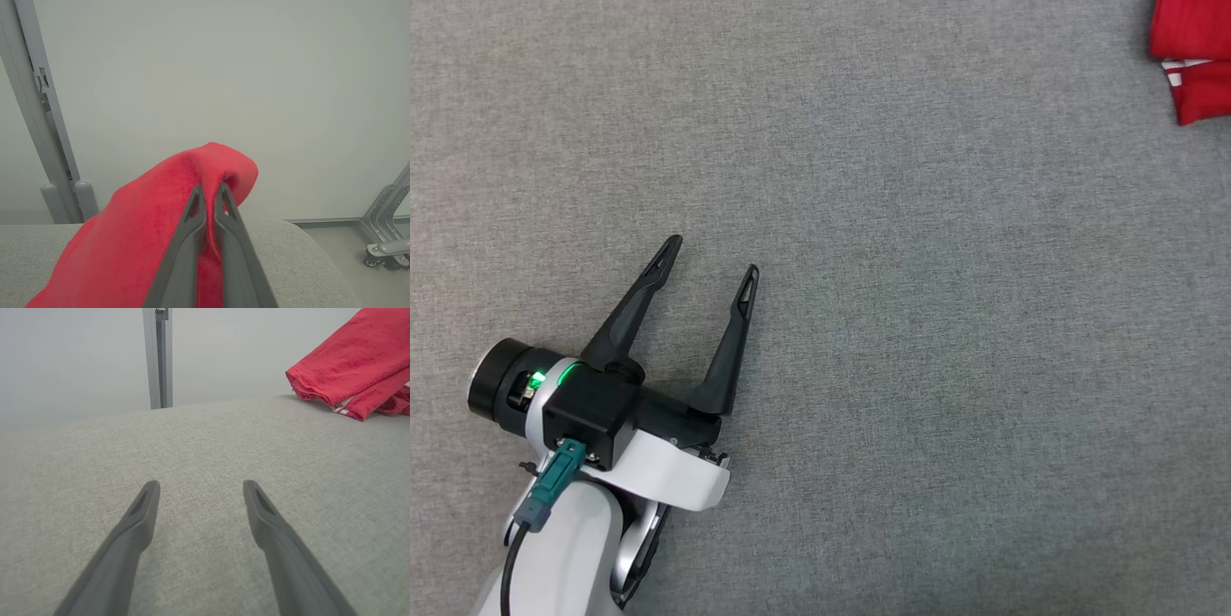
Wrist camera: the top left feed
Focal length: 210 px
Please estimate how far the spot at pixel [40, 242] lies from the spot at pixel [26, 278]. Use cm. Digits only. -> 5.3
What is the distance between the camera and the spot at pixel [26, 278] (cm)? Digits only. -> 20.1
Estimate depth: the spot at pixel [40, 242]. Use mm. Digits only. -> 246
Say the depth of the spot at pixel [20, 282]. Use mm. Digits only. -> 196
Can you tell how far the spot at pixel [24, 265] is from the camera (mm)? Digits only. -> 215
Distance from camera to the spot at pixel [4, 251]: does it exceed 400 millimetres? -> nope
